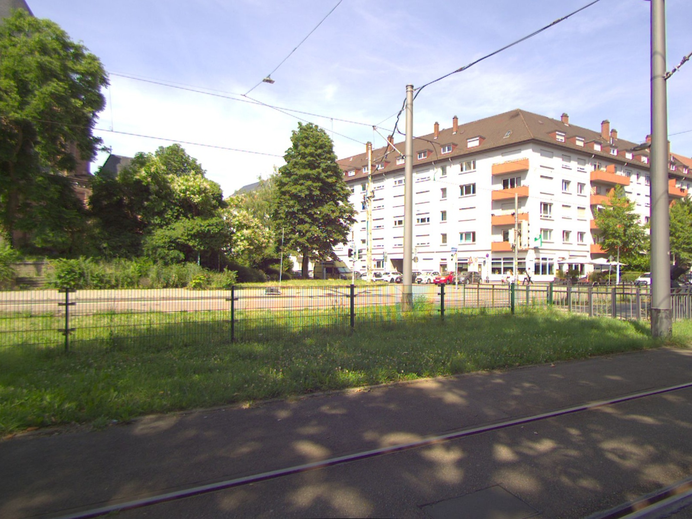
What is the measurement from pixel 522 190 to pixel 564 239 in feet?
28.7

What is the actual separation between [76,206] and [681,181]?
79.7 meters

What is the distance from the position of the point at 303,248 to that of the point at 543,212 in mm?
27880

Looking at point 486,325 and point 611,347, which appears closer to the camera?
point 611,347

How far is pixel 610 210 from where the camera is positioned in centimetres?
3903

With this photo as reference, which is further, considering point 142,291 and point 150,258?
point 150,258

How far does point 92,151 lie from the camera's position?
97.8 ft

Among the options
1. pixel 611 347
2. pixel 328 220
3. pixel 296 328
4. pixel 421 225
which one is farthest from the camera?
pixel 421 225

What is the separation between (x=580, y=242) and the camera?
51.7 m

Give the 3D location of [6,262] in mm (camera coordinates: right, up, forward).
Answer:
(-19452, -154, 24752)

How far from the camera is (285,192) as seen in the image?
47.6m

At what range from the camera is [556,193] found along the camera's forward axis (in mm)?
49295

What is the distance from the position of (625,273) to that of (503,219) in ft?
45.5

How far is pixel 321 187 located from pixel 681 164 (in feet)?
197

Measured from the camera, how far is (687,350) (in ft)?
24.8

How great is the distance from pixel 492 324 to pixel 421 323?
1.65 m

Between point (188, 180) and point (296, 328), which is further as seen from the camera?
point (188, 180)

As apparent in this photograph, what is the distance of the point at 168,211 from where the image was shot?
33.0 metres

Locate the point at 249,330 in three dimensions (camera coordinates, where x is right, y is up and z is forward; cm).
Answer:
(-200, -143, 890)

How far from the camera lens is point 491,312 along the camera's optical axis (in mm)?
11772

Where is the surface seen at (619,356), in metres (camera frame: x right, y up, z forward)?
(4.57, -1.55, 7.01)

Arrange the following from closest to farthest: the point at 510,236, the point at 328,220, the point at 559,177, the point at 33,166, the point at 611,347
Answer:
the point at 611,347
the point at 510,236
the point at 33,166
the point at 328,220
the point at 559,177

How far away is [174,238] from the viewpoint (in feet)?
106
